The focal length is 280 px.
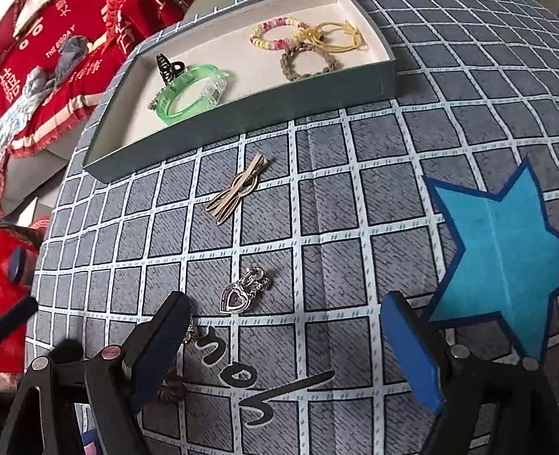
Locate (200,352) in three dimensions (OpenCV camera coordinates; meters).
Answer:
(-0.049, 0.077, 0.154)

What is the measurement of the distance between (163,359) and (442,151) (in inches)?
7.36

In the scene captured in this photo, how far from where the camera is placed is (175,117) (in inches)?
8.90

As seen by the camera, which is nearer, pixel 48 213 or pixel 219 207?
pixel 219 207

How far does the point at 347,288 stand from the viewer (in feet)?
0.47

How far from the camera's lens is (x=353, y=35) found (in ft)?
0.69

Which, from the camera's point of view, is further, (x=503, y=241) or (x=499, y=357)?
(x=503, y=241)

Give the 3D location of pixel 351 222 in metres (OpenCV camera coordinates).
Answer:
(0.041, -0.003, 0.156)

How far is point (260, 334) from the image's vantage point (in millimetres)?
148

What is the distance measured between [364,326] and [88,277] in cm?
23.8

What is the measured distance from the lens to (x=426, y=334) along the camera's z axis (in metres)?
0.08

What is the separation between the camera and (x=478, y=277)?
0.12 m

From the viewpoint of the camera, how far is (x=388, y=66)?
0.497ft

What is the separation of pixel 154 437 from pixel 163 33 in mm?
591

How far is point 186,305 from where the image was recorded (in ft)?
0.36

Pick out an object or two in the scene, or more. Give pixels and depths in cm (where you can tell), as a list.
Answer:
- shallow grey tray (247,119): 19.5 cm
- bead bracelet (276,33)
- blue paper star (504,257): 11.7 cm
- green bangle (188,92)
- brown hair tie (172,392)
- silver heart pendant (242,291): 15.6 cm

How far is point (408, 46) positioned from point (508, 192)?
163 mm

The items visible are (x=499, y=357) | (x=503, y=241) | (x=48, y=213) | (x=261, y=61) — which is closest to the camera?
(x=499, y=357)
